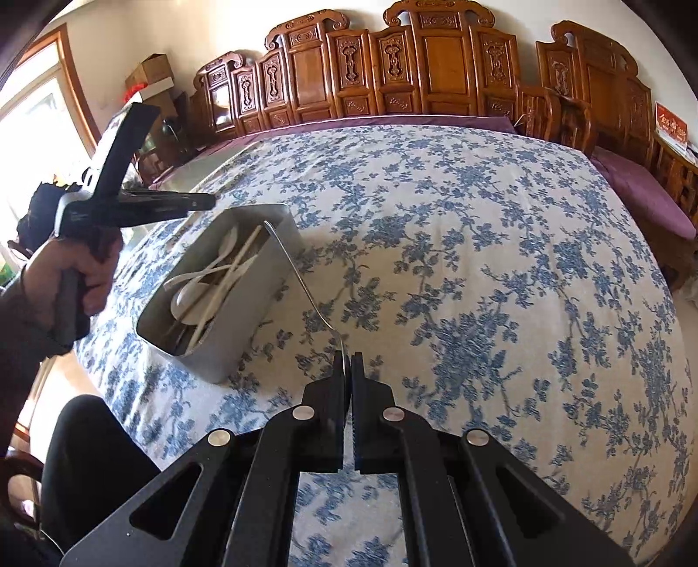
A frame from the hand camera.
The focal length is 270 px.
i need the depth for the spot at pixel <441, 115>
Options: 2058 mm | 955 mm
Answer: 955 mm
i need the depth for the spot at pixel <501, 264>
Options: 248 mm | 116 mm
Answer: 248 mm
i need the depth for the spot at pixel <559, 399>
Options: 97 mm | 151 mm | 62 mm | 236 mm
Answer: 151 mm
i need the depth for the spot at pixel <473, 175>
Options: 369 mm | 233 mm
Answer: 369 mm
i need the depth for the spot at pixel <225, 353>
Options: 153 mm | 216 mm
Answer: 216 mm
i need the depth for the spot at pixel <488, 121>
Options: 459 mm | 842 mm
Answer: 842 mm
